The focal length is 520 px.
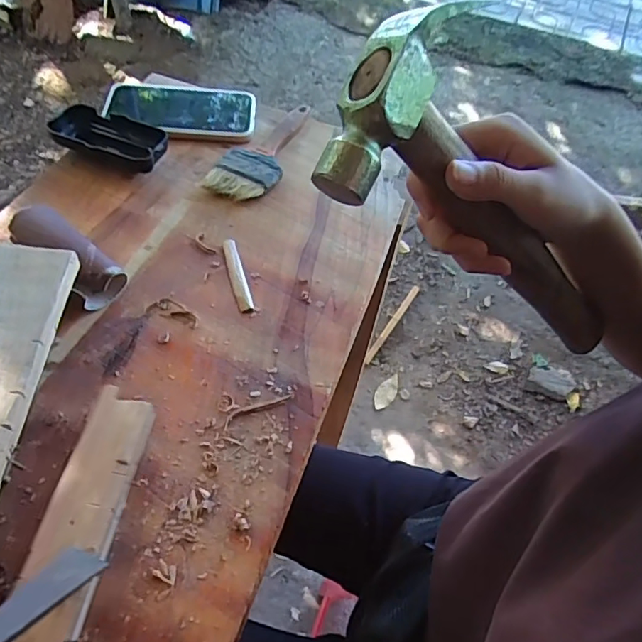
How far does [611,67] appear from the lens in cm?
197.0

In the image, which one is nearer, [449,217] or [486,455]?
[449,217]

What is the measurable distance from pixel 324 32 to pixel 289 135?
1772 millimetres

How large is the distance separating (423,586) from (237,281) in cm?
29.0

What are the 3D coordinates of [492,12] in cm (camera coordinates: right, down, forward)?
(71.5, -128.7, 217.8)

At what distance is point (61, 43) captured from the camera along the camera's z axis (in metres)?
2.067

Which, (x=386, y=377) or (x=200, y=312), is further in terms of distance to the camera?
(x=386, y=377)

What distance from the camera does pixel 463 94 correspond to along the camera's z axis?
6.101 ft

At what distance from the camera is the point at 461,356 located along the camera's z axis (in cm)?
145.6

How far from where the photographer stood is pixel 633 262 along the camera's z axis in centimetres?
38.4

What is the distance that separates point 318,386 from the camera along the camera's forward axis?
0.388m

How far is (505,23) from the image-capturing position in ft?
7.002

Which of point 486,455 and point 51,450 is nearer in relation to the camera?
point 51,450

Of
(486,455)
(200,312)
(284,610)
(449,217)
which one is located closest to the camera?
(449,217)

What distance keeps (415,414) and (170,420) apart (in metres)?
1.079

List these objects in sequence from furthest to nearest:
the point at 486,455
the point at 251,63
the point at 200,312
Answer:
1. the point at 251,63
2. the point at 486,455
3. the point at 200,312

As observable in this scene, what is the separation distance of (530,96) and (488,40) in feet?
1.022

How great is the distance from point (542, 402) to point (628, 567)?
4.071ft

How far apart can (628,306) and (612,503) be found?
21.7 centimetres

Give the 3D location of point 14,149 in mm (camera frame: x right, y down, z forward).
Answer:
(-1049, -587, 1787)

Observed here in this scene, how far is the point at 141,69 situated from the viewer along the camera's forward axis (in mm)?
1941

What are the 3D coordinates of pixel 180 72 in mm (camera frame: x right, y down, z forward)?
(-535, -944, 1980)

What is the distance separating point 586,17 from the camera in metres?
2.193
